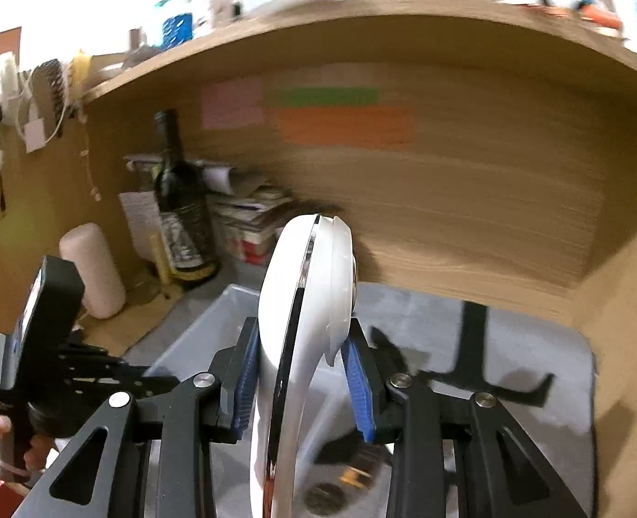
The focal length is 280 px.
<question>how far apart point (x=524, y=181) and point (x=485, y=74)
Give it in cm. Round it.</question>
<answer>About 15 centimetres.</answer>
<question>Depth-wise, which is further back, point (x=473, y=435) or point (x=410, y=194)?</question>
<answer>Point (x=410, y=194).</answer>
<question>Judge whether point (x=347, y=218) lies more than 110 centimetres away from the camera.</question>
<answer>Nope.</answer>
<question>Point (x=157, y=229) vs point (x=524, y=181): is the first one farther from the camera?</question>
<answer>Yep.</answer>
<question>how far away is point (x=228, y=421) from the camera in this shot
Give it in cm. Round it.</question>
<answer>About 6 centimetres.</answer>
